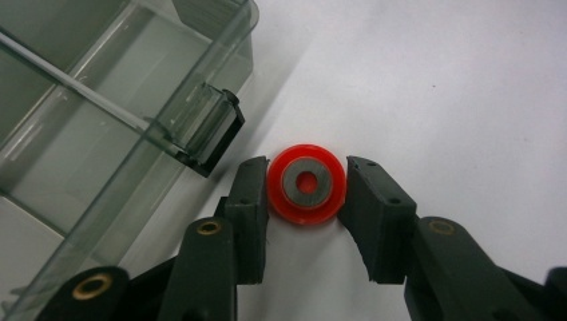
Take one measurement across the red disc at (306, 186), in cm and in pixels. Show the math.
Actual size ≈ 2.5 cm
Opposite edges: (306, 145), (306, 224)
Size in the image = 224 − 145 = 79 px
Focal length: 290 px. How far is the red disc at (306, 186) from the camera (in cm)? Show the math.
Depth = focal length × actual size / size in the image = 290 × 2.5 / 79 = 9.2 cm
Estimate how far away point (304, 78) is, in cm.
12.5
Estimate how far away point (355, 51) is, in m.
0.128
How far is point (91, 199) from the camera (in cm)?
10.9
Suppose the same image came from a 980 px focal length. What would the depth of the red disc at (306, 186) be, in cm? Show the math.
Depth = focal length × actual size / size in the image = 980 × 2.5 / 79 = 31.0 cm
